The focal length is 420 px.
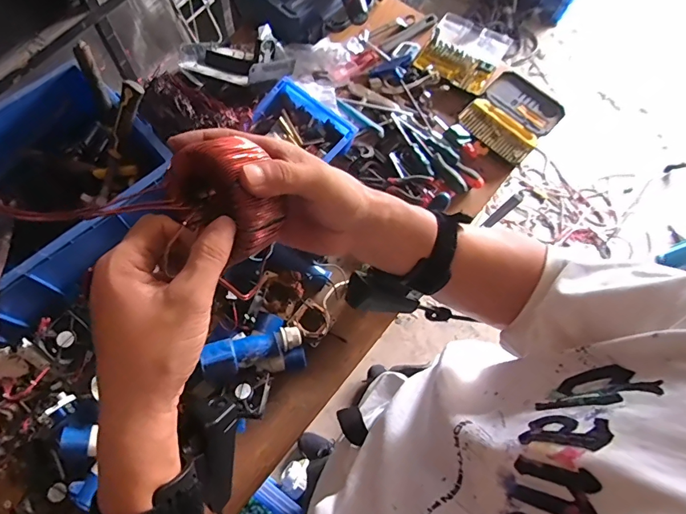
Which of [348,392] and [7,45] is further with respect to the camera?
[348,392]

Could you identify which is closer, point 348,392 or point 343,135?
point 343,135

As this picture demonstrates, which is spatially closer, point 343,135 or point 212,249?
point 212,249

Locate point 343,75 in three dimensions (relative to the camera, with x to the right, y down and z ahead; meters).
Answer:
(-0.004, -0.469, 1.095)

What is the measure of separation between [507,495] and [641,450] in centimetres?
8.4

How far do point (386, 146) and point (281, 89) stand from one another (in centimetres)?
28.1

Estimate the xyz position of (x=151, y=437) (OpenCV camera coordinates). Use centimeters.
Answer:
(-9.8, 9.2, 20.6)

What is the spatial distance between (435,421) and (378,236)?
18.4 cm

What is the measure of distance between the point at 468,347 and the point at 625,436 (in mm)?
289

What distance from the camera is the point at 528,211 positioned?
1.975 m

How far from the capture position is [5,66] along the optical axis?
0.828 metres

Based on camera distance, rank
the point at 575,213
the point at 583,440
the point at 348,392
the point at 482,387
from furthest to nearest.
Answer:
1. the point at 575,213
2. the point at 348,392
3. the point at 482,387
4. the point at 583,440

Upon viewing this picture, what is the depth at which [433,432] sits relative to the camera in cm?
38.6

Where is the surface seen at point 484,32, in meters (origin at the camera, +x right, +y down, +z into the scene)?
(0.389, -0.628, 1.228)

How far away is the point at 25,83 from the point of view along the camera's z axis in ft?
2.859

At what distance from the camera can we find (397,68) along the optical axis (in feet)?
3.674

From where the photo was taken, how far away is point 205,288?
22.6cm

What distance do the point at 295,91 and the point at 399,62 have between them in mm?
322

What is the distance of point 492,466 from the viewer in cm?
29.1

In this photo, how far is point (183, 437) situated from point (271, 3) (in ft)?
3.643

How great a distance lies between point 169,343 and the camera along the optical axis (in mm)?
210

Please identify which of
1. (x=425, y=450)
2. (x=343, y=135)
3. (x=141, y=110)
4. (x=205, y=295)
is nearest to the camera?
(x=205, y=295)

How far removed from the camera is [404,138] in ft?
3.440
